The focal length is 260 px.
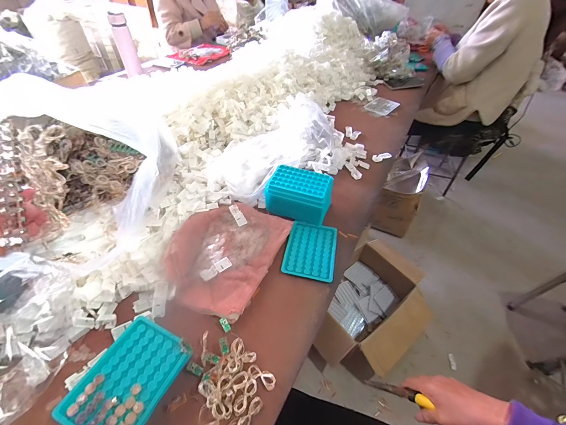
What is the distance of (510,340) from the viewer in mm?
1202

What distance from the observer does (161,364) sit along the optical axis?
1.150 ft

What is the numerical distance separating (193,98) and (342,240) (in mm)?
594

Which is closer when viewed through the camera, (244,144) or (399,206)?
(244,144)

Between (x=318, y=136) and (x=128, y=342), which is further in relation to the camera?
(x=318, y=136)

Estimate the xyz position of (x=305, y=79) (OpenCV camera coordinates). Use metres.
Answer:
(0.084, -0.504, 0.999)

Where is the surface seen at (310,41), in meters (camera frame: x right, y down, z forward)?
(0.116, -0.728, 1.121)

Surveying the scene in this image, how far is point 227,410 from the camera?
0.338 meters

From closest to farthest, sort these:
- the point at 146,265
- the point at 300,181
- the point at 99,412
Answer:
the point at 99,412, the point at 146,265, the point at 300,181

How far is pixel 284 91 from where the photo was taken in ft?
3.065

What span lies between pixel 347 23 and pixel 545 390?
1.792 metres

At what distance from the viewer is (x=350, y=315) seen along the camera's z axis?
110.7 centimetres

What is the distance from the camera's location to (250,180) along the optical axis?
613 millimetres

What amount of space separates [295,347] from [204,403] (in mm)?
140

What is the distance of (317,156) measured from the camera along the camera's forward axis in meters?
0.729

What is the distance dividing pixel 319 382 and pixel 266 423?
0.742 meters

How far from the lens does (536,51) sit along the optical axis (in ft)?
3.319

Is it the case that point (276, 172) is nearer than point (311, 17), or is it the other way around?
point (276, 172)

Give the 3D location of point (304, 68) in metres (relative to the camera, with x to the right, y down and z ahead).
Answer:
(0.084, -0.557, 1.015)

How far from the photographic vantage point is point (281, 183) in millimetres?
558

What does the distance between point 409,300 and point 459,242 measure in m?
0.676

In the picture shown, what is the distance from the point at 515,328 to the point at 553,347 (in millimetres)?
151

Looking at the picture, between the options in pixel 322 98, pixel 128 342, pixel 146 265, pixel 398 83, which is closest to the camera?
pixel 128 342
